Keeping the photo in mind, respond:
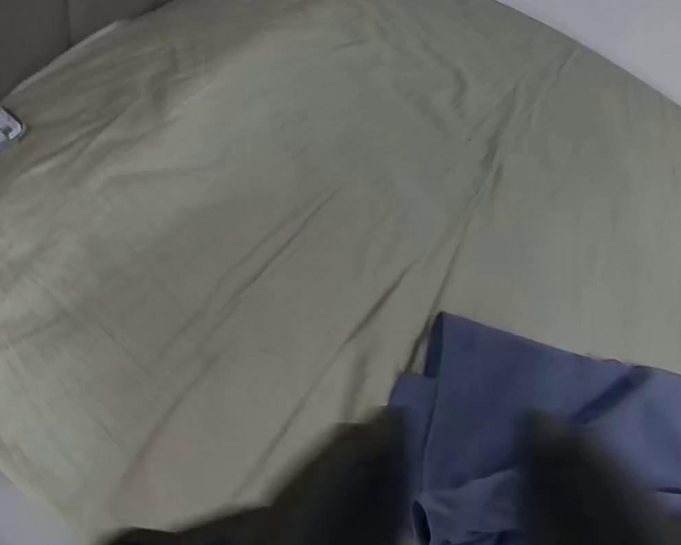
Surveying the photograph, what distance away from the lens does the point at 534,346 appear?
0.790 ft

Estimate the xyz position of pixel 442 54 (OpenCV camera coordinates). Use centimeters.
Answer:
(13.1, -31.9, 49.9)

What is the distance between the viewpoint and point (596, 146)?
1.443 ft

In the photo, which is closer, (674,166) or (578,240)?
(578,240)

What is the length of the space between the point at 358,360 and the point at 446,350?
5.6 centimetres

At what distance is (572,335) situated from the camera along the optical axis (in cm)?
26.1

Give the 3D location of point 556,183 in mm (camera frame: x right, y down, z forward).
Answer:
(229, -97, 367)

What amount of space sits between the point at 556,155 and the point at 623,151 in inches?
6.93

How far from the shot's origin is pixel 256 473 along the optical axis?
18.9 centimetres

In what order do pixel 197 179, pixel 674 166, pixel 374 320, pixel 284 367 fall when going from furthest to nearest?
1. pixel 674 166
2. pixel 197 179
3. pixel 374 320
4. pixel 284 367

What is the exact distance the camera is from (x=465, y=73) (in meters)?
0.476

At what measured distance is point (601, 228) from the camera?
0.339 metres

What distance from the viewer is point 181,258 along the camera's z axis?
9.99 inches

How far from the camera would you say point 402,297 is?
0.261 meters

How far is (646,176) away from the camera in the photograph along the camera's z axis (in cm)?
42.7

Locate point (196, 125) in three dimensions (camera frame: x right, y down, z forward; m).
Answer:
(-0.136, -0.124, 0.327)

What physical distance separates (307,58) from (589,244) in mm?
378

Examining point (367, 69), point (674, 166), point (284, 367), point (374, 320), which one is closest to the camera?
point (284, 367)

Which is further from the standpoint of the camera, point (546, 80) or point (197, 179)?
point (546, 80)

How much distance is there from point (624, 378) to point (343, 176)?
10.97 inches

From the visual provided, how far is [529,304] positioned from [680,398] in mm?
152

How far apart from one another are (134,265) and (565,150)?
0.470m
